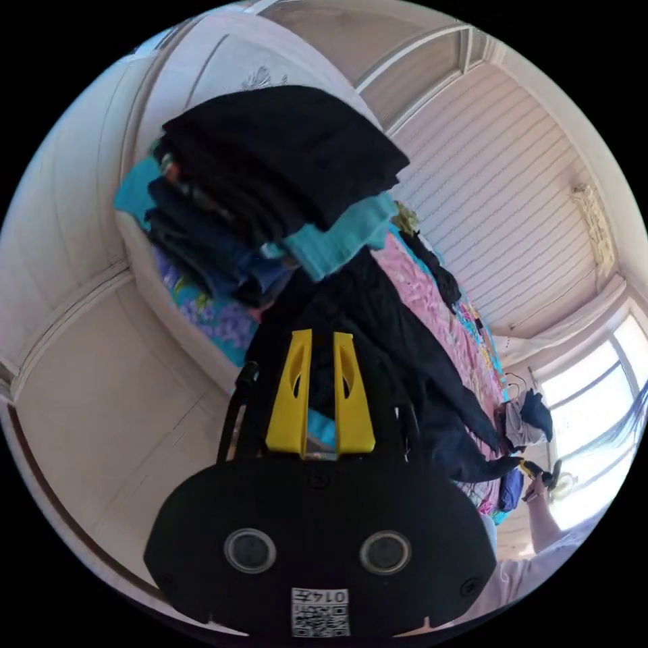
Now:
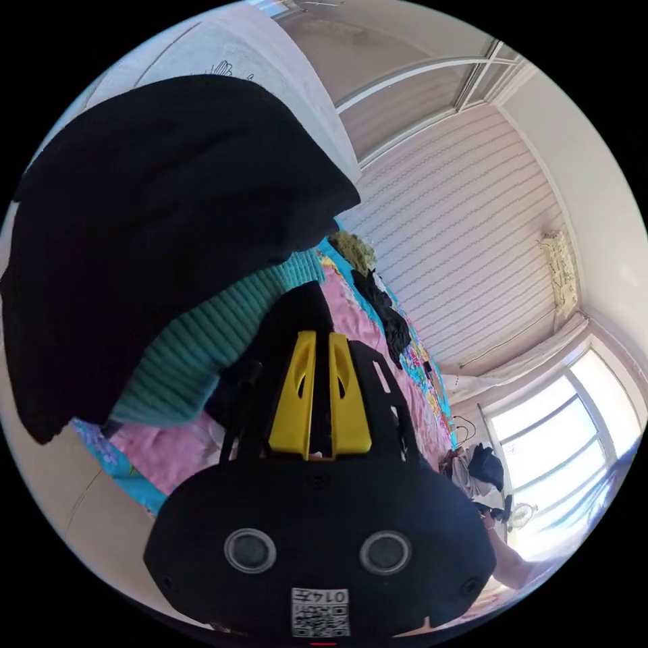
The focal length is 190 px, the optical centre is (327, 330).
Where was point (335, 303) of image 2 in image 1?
[391, 253]
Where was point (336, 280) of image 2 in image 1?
[389, 236]
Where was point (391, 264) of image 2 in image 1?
[434, 226]
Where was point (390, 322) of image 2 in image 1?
[440, 275]
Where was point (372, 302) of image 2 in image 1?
[422, 257]
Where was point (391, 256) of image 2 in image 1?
[433, 219]
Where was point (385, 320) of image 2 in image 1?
[435, 273]
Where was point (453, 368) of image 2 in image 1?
[504, 330]
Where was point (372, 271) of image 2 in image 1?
[417, 233]
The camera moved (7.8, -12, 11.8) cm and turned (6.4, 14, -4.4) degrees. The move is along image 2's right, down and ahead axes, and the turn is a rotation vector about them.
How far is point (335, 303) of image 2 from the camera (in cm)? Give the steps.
In image 1: (391, 253)
Lens distortion: too large to triangulate
Depth ≈ 70.2 cm
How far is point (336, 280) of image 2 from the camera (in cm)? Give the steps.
In image 1: (389, 236)
Lens distortion: too large to triangulate
Depth ≈ 82.4 cm
